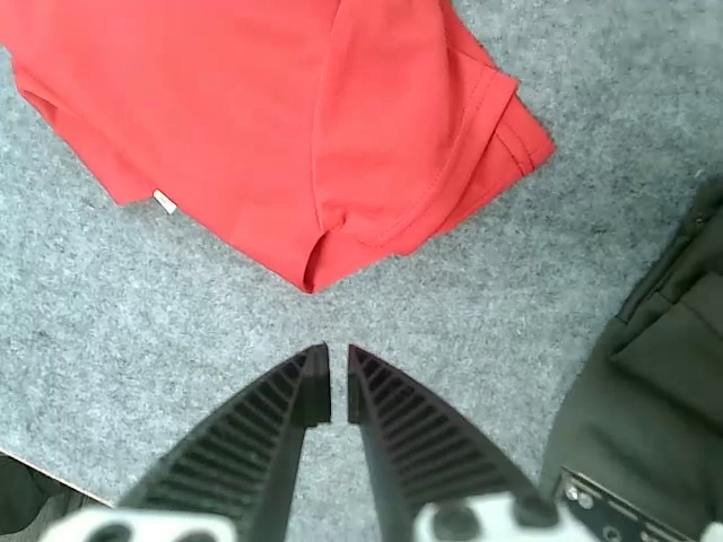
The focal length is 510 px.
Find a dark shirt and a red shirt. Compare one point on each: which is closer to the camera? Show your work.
Dark shirt: at (667, 385), depth ≈ 24.2 cm
Red shirt: at (295, 125), depth ≈ 21.6 cm
Comparison: 21.6 < 24.2
Closer: red shirt
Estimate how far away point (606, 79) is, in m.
0.24
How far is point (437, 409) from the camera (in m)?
0.10
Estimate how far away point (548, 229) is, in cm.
24.6
